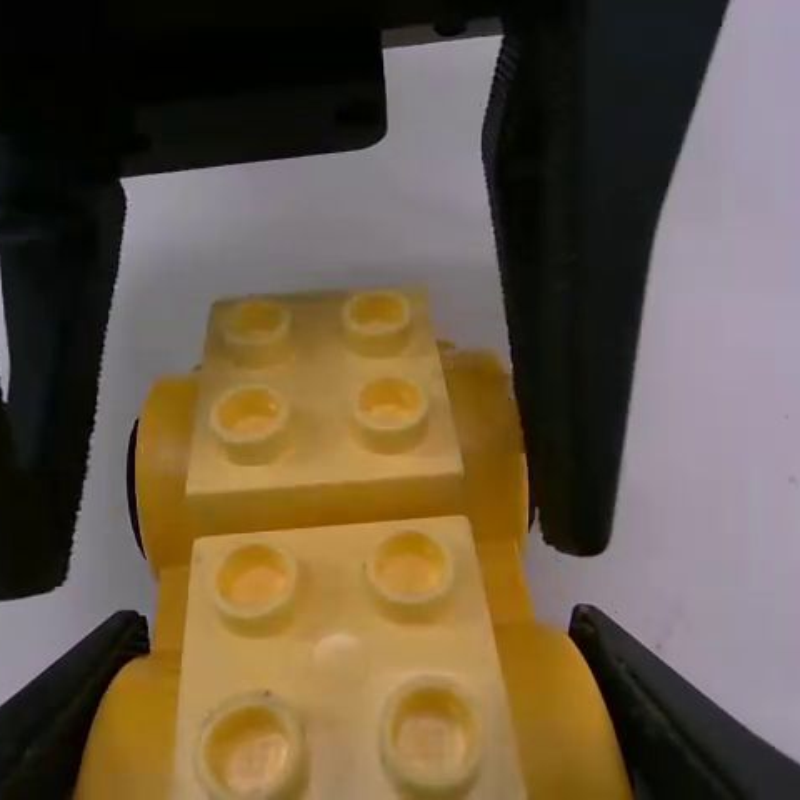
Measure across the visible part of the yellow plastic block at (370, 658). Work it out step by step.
Physical size ≈ 3.1 cm
Endpoints: (184, 658), (497, 658)
Apparent size = 497 - 184 = 313 px
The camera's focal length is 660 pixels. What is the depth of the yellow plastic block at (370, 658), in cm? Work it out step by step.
Distance from the camera = focal length × physical size / apparent size = 660 × 3.1 / 313 = 6.5 cm
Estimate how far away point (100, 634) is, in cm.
8.3
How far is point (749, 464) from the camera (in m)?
0.12
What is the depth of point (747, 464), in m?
0.12
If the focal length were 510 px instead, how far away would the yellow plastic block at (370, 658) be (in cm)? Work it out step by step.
Distance from the camera = focal length × physical size / apparent size = 510 × 3.1 / 313 = 5.1 cm
